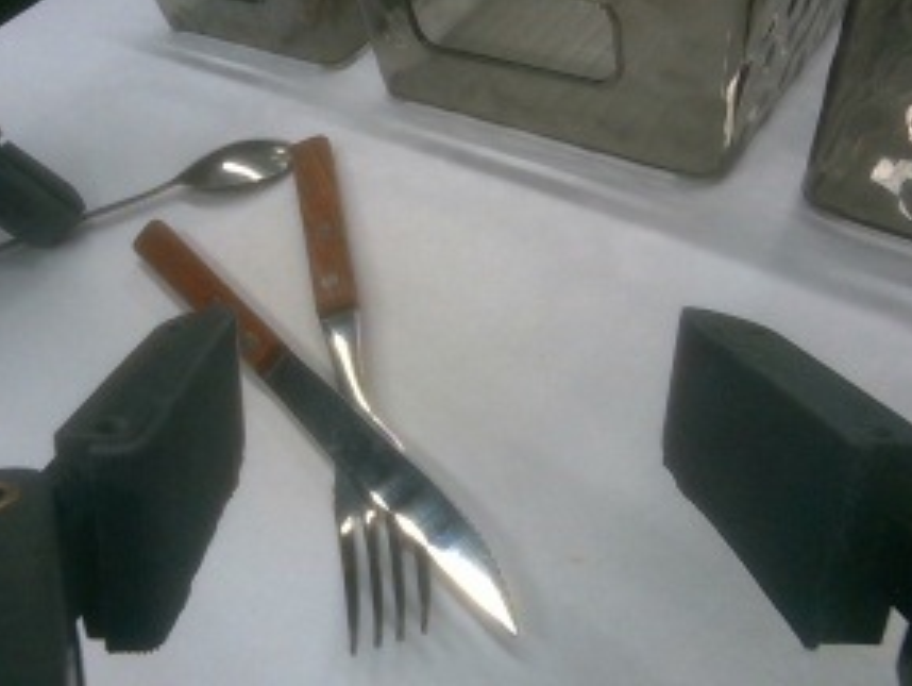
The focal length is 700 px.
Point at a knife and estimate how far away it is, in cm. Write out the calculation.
Position in the image: (371, 461)
Endpoints: (317, 443), (353, 407)
Apparent size = √((353 - 317)² + (443 - 407)²) = 51 px
Real size ≈ 1.5 cm
Distance from the camera = focal length · real size / apparent size = 700 · 1.5 / 51 = 20.6 cm
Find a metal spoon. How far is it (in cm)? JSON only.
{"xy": [243, 164], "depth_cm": 30.2}
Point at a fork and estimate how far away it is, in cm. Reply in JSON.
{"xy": [361, 518], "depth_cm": 18.4}
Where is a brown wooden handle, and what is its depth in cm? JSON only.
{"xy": [164, 250], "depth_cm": 26.4}
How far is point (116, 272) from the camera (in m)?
0.281
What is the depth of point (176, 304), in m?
0.260
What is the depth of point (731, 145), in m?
0.217
